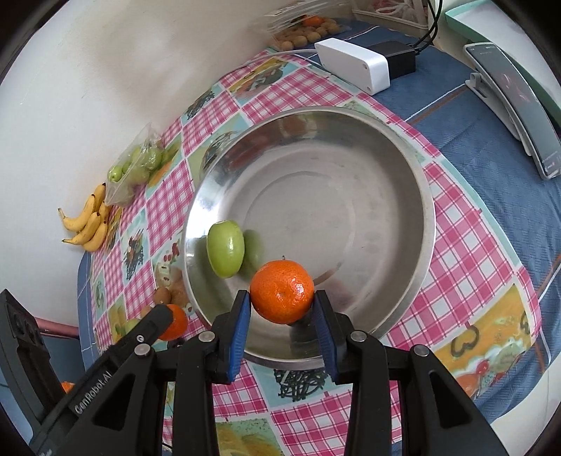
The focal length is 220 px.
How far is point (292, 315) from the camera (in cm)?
11.4
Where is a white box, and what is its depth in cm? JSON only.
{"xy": [352, 65], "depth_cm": 17.6}
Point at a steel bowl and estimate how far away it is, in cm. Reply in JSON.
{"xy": [350, 140], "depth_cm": 17.7}
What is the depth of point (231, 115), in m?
0.293
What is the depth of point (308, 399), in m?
0.145
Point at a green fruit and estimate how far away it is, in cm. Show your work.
Location: (224, 248)
Edges: (220, 221), (231, 277)
Apparent size = √((231 − 220)² + (277 − 221)²) = 57 px
True size ≈ 5.3 cm
Distance = focal length × true size / apparent size = 220 × 5.3 / 57 = 20.5 cm
